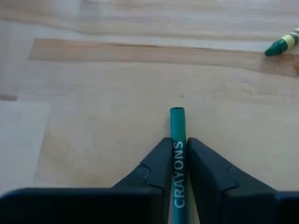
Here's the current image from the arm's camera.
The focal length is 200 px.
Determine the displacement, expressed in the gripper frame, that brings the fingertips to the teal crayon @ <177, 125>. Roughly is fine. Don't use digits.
left: zero centimetres, then up: two centimetres, then back: two centimetres

